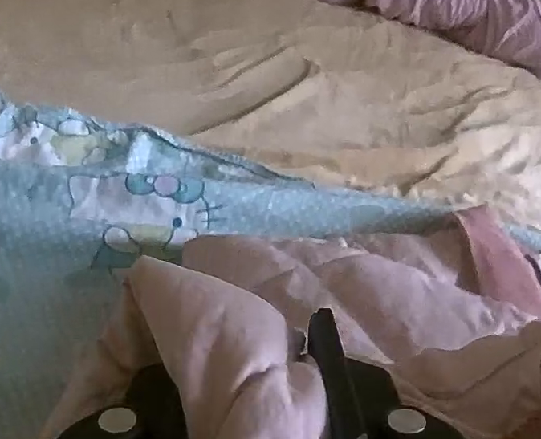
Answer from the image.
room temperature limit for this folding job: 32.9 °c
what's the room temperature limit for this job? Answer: 32.9 °c
What's the spatial distance between the spot at pixel (399, 95) and the cream bedsheet at pixel (178, 57)? [centimeters] Use a full sentence. Answer: The distance of the spot at pixel (399, 95) from the cream bedsheet at pixel (178, 57) is about 30.6 cm.
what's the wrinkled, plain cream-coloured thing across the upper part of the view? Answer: a sheet or bed cover
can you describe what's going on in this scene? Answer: a pale pinkish cloth is bunched up in front of the camera, with dark gripper parts around it at the bottom. behind it there's a light blue fabric with a cartoon print, then a wrinkled cream sheet. a bit of purplish fabric shows in the top right corner.
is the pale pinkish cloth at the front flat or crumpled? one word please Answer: crumpled
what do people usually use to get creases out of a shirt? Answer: an iron
